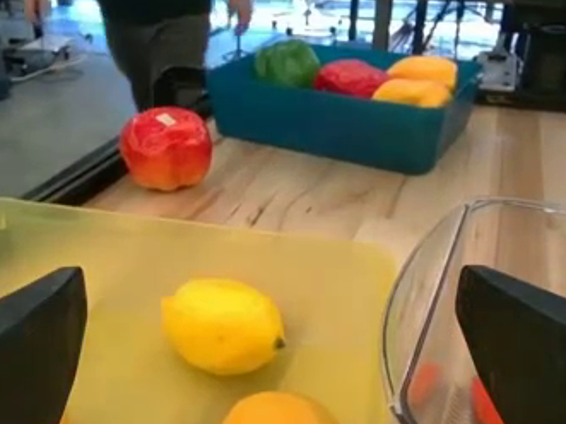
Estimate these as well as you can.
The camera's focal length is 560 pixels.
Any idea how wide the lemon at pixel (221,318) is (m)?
0.062 m
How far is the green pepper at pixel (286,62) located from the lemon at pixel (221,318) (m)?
0.399 m
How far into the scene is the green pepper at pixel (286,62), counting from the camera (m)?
0.607 m
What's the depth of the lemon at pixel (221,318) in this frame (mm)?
275 mm
